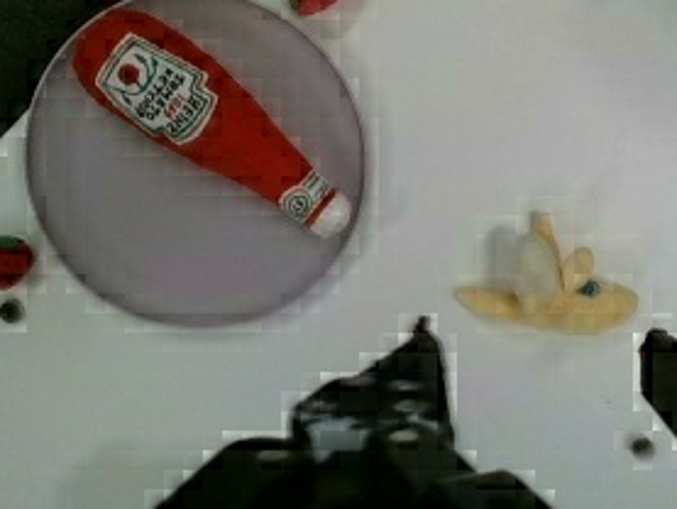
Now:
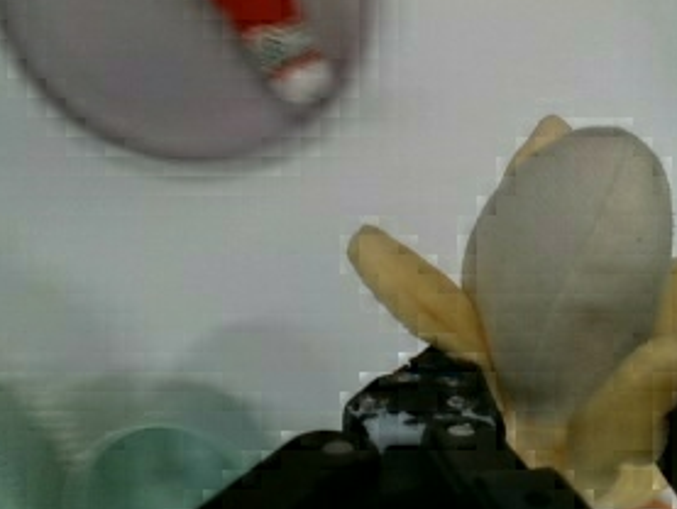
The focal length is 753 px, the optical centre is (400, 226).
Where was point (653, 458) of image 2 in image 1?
moved
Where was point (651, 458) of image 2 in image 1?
moved
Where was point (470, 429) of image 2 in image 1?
on the gripper
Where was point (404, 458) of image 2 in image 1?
on the gripper
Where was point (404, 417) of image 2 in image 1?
on the gripper
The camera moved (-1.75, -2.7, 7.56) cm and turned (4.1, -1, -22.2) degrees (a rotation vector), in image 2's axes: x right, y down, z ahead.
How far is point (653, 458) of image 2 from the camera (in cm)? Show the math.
In image 1: it moved, so can't triangulate
Estimated depth ≈ 14.7 cm
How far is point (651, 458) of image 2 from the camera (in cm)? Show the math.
In image 1: it moved, so can't triangulate
Estimated depth ≈ 14.7 cm
